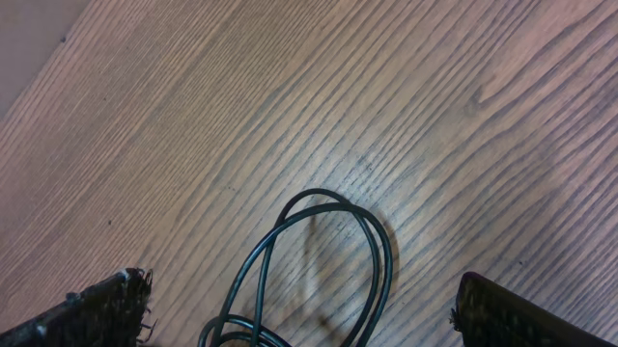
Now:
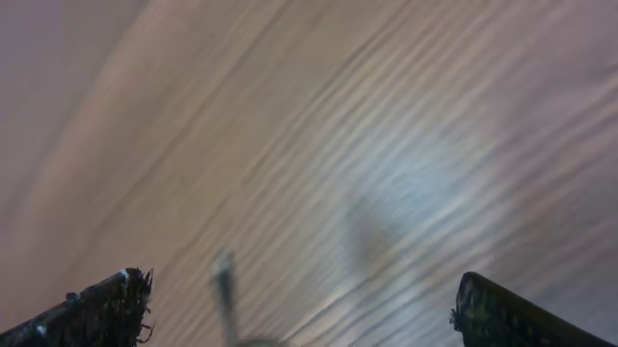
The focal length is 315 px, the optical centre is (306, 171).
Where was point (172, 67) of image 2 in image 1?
[94, 107]
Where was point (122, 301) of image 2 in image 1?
on the gripper
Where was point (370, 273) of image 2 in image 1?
[301, 301]
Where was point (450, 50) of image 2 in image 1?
[357, 88]
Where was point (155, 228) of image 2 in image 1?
[77, 279]
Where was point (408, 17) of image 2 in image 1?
[320, 59]
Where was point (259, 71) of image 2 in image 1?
[184, 110]
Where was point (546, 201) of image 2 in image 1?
[445, 218]
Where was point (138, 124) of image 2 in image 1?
[56, 167]
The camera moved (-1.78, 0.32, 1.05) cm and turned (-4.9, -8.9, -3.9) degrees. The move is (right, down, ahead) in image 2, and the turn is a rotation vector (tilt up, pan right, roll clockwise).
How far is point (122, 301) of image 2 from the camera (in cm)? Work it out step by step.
In image 1: it moves with the camera, so can't triangulate
Depth ≈ 7.9 cm
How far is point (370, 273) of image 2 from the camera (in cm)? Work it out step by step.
In image 1: (301, 301)
Lens distortion: small
Without the rotation = (301, 301) rotated by (4.9, 8.9, 3.9) degrees = (342, 272)
Disparity in x = 342 - 370 = -28 px
Pixels from centre = 342 - 306 = 36 px
Depth = (focal length * move right - pixels from centre * move ahead) / disparity = (315 * (-1.78) - 36 * 1.05) / (-28) = (-560.7 - 37.8) / (-28) = -598.5 / (-28) = 21.4 cm
